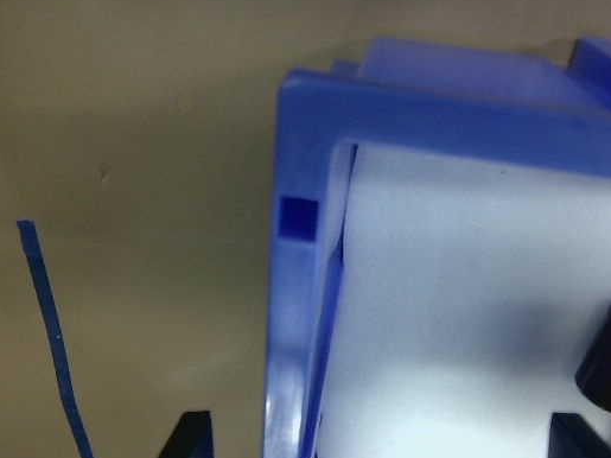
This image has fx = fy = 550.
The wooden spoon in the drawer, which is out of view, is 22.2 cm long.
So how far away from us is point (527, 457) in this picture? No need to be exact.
From the lens, point (527, 457) is about 11 inches away.
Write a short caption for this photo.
Corner of a blue-rimmed bin
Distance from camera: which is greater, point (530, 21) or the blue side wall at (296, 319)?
As for point (530, 21) and the blue side wall at (296, 319), the farther away is point (530, 21).
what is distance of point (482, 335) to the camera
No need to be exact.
From the viewpoint of this photo, point (482, 335) is 10 inches away.
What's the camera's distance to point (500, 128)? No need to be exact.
The range from the camera to point (500, 128) is 4 inches.
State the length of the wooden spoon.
The wooden spoon is 22.2 cm long.
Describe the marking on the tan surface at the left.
A thin, dark blue strip runs down the tan surface at a slight slant.
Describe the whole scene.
A blue-rimmed container with a whitish floor fills the right side of the view, resting on a tan surface. A dark blue strip lies on the surface to the left, and a black object sits at the right edge inside the container. Two dark tips, likely the gripper's, show along the bottom edge.
